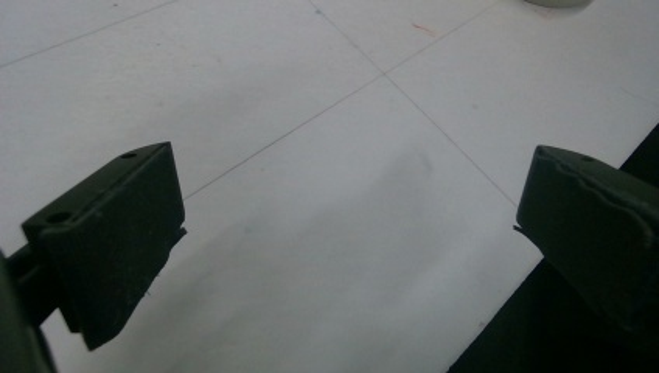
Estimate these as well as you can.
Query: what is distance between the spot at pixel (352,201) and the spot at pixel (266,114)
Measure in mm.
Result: 53 mm
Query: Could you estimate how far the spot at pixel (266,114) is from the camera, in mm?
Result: 146 mm
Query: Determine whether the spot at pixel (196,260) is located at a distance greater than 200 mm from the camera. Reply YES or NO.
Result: NO
